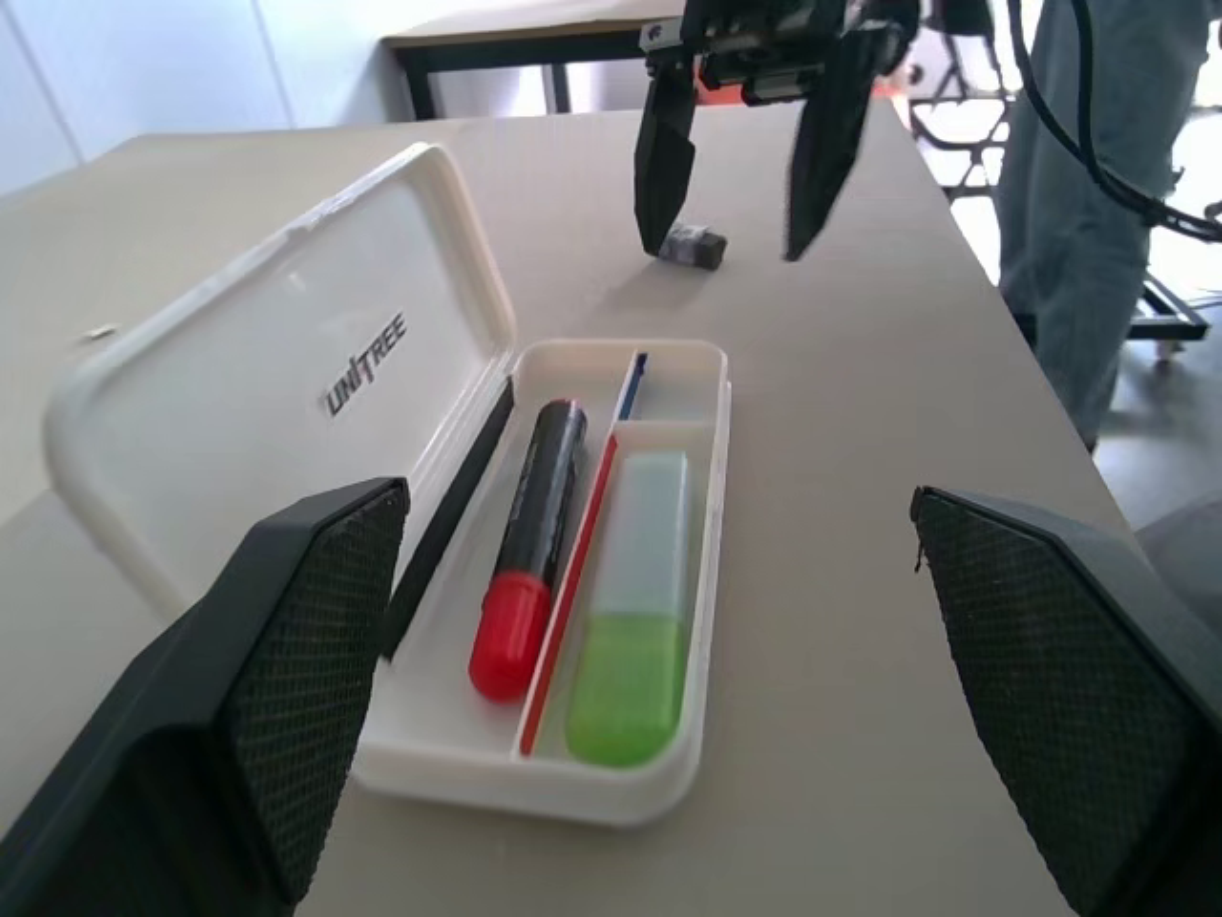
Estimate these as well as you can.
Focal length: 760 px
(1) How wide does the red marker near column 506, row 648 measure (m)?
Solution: 0.015 m
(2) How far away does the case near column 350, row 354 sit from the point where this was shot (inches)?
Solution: 8.3 in
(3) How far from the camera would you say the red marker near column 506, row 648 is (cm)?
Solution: 18.3 cm
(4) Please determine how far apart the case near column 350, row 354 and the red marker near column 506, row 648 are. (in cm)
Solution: 9.3 cm
